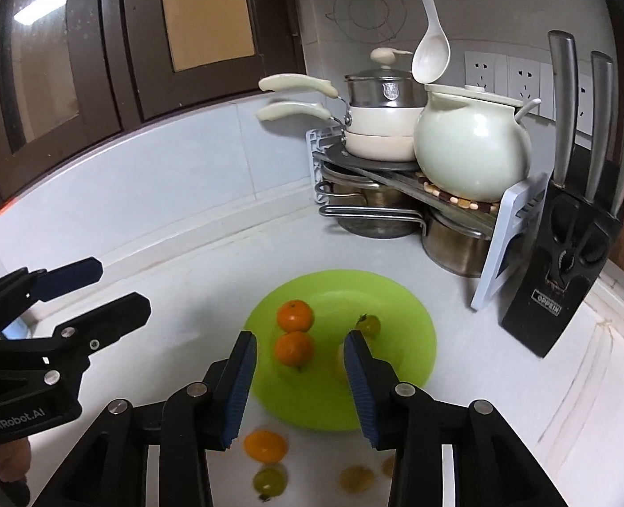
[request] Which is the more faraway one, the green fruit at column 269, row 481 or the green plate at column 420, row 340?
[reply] the green plate
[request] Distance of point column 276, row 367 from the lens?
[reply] around 275 millimetres
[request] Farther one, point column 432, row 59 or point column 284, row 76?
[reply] point column 284, row 76
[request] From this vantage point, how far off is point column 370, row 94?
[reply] around 371 millimetres
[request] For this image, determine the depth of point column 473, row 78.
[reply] around 341 millimetres
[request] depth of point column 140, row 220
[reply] around 441 millimetres
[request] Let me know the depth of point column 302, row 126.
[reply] around 511 millimetres
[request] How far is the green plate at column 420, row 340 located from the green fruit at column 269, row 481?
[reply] around 210 millimetres
